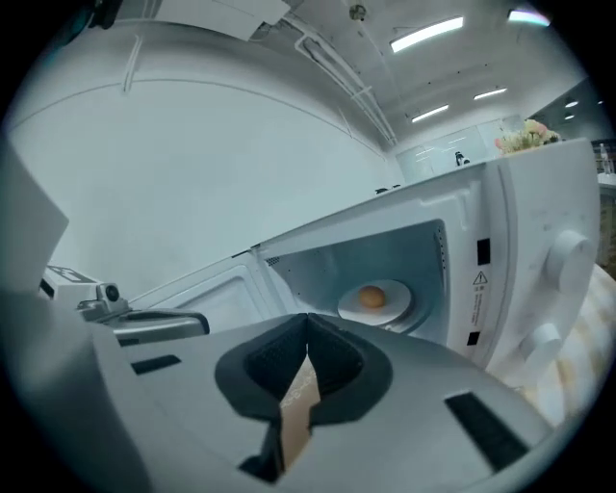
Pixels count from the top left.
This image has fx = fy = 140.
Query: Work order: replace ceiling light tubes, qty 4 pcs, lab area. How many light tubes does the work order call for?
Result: The work order calls for 4 pcs.
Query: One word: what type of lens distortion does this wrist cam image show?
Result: Fisheye
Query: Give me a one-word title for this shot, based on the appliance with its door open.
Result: Microwave
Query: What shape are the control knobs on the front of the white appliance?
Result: The knobs are round.
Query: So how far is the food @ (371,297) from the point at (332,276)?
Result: 183 mm
